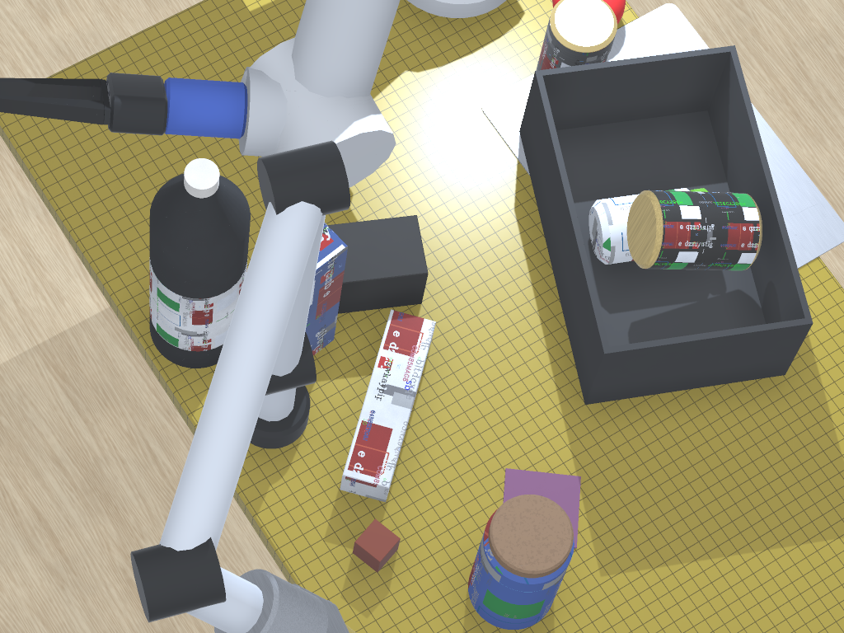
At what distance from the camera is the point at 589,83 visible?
258.6cm

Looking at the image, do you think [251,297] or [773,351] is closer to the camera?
[251,297]

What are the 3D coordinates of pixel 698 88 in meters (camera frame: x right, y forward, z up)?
(0.274, 2.640, 0.226)

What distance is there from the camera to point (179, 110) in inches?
98.45

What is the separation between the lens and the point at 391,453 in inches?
97.02

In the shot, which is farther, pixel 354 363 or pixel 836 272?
pixel 836 272

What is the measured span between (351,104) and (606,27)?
0.879 ft

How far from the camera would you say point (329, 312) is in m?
2.473

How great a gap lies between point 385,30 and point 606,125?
0.290m

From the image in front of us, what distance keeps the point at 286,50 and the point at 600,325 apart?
1.301ft

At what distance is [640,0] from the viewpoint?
143.34 inches

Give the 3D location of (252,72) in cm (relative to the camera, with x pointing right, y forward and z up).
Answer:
(-16.0, 251.7, 23.0)

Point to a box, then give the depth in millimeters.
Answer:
(387,405), 2484 millimeters

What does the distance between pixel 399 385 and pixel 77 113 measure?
0.391 m

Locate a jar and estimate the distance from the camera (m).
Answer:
[521,561], 2.309 m

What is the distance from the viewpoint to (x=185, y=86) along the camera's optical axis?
8.229ft

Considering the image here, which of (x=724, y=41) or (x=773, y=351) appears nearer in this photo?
(x=773, y=351)

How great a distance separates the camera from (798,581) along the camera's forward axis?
2.489m

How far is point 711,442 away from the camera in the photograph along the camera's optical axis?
8.336 feet
